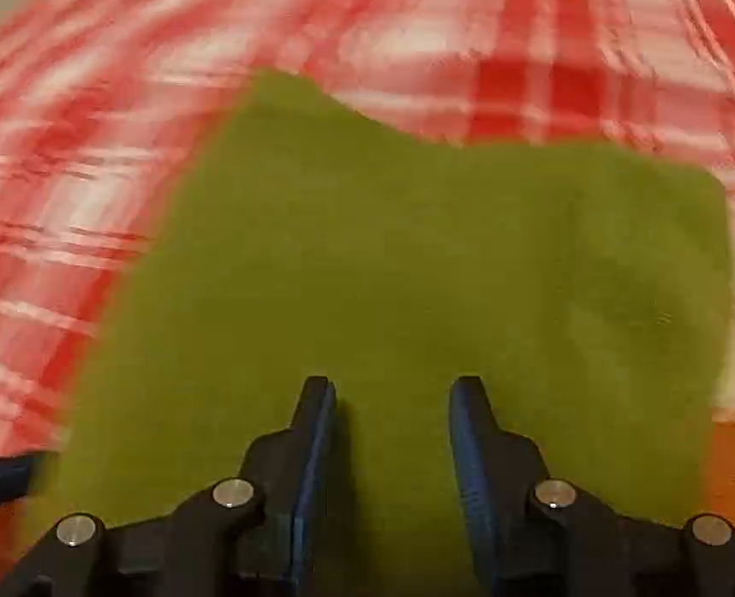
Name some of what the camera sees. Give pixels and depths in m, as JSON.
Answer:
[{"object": "garment", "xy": [427, 285], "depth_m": 0.137}]

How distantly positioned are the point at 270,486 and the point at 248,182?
0.119m

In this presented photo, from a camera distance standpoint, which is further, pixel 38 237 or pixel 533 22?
pixel 533 22

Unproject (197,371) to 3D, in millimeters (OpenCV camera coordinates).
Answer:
(-45, 20, 134)

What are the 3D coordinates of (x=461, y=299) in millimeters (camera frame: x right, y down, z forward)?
(24, 0, 133)

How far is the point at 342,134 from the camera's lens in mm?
187

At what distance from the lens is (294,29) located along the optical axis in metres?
0.359

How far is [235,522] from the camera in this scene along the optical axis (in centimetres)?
7.1

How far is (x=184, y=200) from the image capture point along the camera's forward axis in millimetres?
176

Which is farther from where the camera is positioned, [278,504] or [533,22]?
[533,22]

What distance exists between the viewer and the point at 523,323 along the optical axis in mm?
126

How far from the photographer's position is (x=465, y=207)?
0.151m

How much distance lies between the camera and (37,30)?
57.2 centimetres

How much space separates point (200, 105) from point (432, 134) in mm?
160

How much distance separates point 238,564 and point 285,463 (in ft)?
0.069

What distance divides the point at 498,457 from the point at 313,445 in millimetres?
32

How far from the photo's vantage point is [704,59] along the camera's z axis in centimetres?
26.2

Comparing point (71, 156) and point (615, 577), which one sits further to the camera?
point (71, 156)
